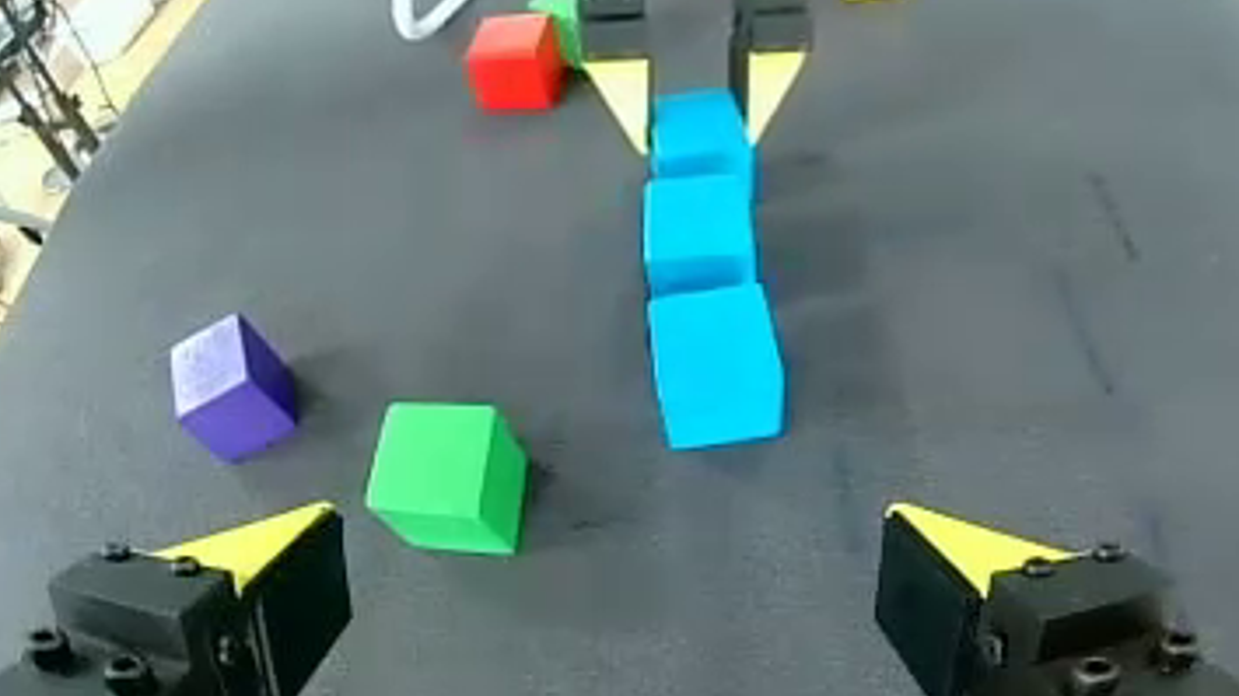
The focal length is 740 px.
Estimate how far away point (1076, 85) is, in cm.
26.3
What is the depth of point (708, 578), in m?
0.169
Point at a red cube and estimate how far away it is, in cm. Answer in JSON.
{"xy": [512, 57], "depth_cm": 28.1}
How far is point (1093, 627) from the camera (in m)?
0.061
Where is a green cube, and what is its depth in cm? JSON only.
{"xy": [449, 473], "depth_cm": 16.5}
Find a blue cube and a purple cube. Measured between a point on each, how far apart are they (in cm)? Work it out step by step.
Blue cube: pixel (722, 379), depth ≈ 17.2 cm
Purple cube: pixel (232, 379), depth ≈ 19.1 cm
Gap across the image ≈ 13.8 cm
Depth gap = 19.1 − 17.2 = 1.9 cm
Distance = √(gap across the image² + depth gap²) = √(13.8² + 1.9²) = 13.9 cm
